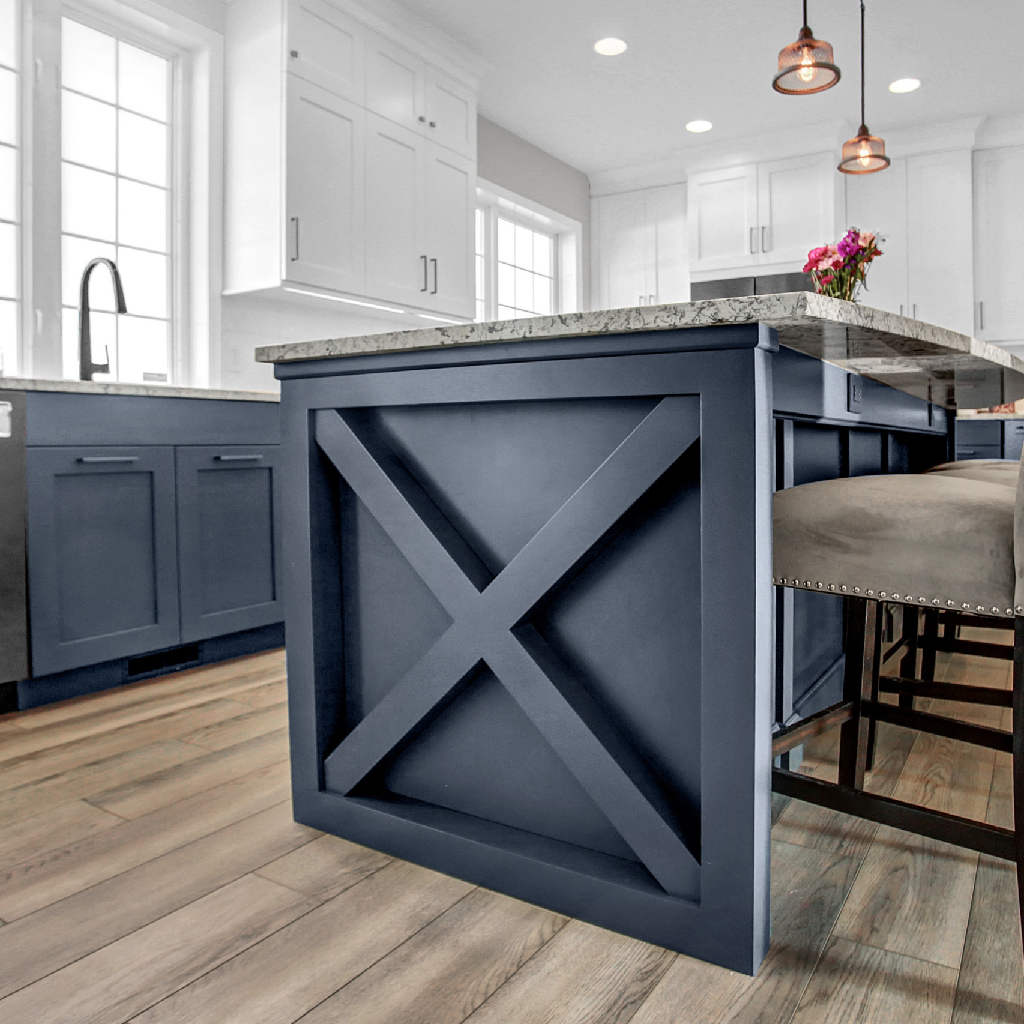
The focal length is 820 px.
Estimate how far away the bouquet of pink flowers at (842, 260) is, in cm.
218.0
